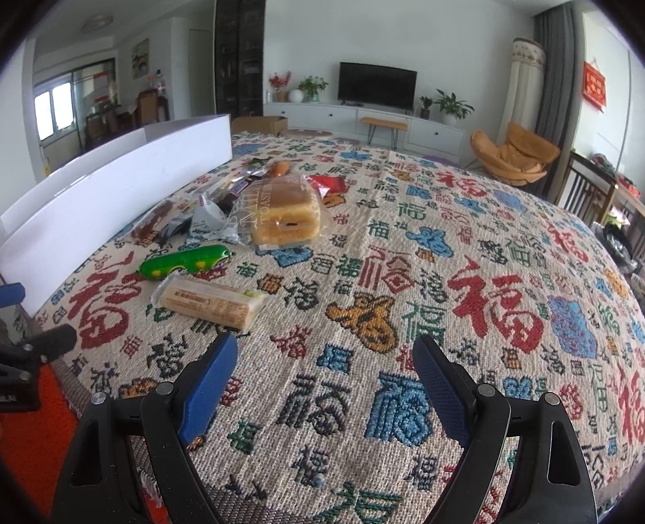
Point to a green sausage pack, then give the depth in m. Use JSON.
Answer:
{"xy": [184, 261], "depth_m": 0.219}

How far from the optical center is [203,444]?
0.376 ft

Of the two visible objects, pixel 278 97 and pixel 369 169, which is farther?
pixel 278 97

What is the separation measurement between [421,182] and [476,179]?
0.204 meters

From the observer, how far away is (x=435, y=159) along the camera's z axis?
2282 mm

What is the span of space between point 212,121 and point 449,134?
8.692ft

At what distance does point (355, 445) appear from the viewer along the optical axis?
12.3 cm

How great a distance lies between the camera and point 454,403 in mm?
65

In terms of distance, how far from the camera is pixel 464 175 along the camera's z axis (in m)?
0.521

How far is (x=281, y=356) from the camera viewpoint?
17.3cm

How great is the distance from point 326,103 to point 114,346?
314.2cm

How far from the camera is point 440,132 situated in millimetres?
2270

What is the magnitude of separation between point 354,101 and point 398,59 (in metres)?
0.742

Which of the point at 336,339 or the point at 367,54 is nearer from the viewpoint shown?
the point at 336,339

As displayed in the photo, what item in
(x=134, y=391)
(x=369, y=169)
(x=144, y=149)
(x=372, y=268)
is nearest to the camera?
(x=134, y=391)

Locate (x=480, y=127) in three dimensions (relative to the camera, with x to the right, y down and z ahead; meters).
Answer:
(1.741, -1.494, 2.154)

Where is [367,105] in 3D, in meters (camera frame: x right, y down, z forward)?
(0.508, -1.785, 2.509)

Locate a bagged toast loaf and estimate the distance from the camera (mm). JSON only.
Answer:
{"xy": [283, 212], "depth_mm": 236}

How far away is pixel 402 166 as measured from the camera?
509 mm

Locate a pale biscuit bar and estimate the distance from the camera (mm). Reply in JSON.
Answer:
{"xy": [212, 302], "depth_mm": 186}

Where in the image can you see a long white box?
[106, 191]
